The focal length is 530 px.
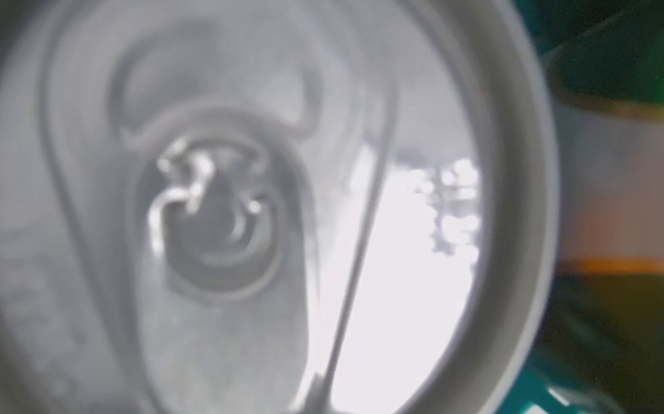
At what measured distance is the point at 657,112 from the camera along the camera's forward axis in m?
0.064

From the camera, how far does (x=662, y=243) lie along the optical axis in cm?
5.8

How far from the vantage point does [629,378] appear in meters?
0.064

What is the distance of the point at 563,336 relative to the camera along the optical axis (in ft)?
0.240

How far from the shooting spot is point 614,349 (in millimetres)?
65

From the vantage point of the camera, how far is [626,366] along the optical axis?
6.4cm

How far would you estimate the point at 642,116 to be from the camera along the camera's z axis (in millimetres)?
65
